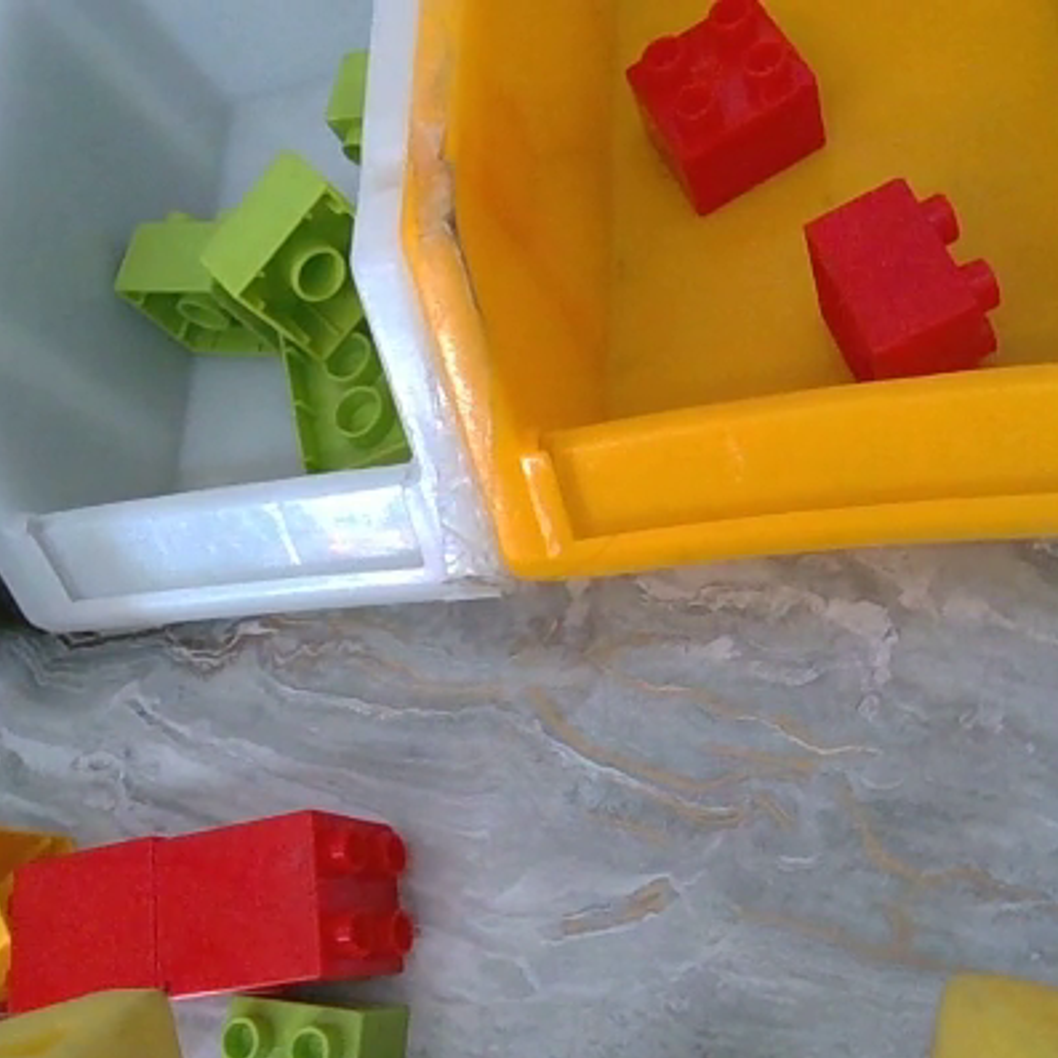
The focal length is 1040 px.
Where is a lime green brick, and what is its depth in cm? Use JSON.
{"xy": [278, 254], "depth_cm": 22.4}
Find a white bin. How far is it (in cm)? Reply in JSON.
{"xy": [123, 467], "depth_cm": 25.9}
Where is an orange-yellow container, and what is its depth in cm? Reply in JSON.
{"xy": [622, 465], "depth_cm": 18.0}
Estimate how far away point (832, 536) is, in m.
0.177
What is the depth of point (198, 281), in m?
0.247
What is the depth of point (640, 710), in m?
0.215
